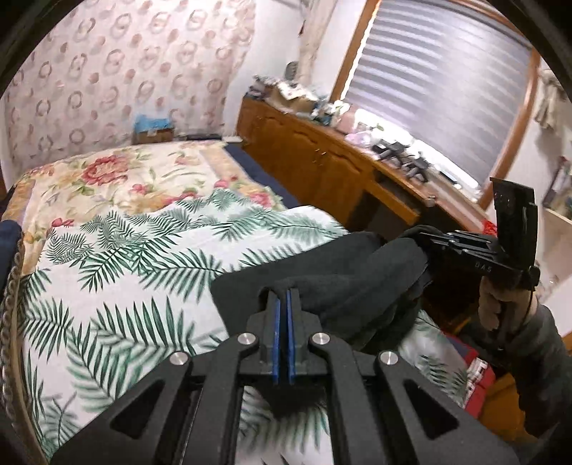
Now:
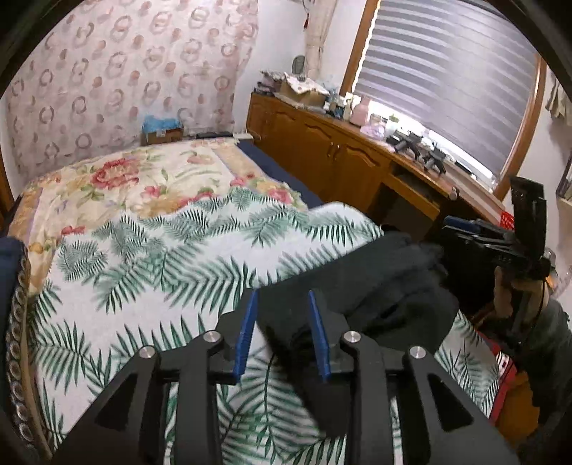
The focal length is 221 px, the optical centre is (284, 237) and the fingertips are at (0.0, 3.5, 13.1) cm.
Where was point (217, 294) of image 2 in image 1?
[185, 280]
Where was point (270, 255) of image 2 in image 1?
[235, 249]
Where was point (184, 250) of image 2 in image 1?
[160, 241]
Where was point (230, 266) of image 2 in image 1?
[198, 257]
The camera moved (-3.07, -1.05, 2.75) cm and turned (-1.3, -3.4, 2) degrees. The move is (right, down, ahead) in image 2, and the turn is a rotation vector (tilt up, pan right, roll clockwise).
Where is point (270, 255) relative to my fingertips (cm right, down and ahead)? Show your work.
Match in image 1: (235, 249)
Lens distortion: small
Corrected for the turn = (235, 249) rotated by (1.3, 3.4, -2) degrees = (249, 245)
Shift in x = 249 - 270 = -21 px
Pixels from centre = 249 - 284 = -35 px
Depth = (focal length * move right - pixels from centre * move ahead) / shift = (221 * (-3.07) - (-35) * 2.75) / (-21) = (-678.47 - (-96.25)) / (-21) = -582.22 / (-21) = 27.7 cm
Right of the camera = (x - centre x) * depth / focal length = (270 - 284) * 27.7 / 221 = -1.8 cm
Down from the camera = (y - centre y) * depth / focal length = (255 - 237) * 27.7 / 221 = 2.3 cm
Offset = (right, down, depth) - fingertips = (-1.8, 2.3, 27.7) - (0.0, 3.5, 13.1) = (-1.8, -1.2, 14.6) cm
Between the fingers? no
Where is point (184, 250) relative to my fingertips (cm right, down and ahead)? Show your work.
Match in image 1: (160, 241)
Lens distortion: large, but it mostly cancels out here
Corrected for the turn = (160, 241) rotated by (1.3, 3.4, -2) degrees = (177, 240)
Shift in y = 240 - 250 = -10 px
Pixels from centre = 240 - 237 = 3 px
Depth = (focal length * move down - pixels from centre * move ahead) / shift = (221 * (-1.05) - 3 * 2.75) / (-10) = (-232.05 - 8.25) / (-10) = -240.3 / (-10) = 24.0 cm
Right of the camera ~ -11.8 cm
Down from the camera ~ 1.5 cm
Offset = (right, down, depth) - fingertips = (-11.8, 1.5, 24.0) - (0.0, 3.5, 13.1) = (-11.8, -2.0, 10.9) cm
Between the fingers? no
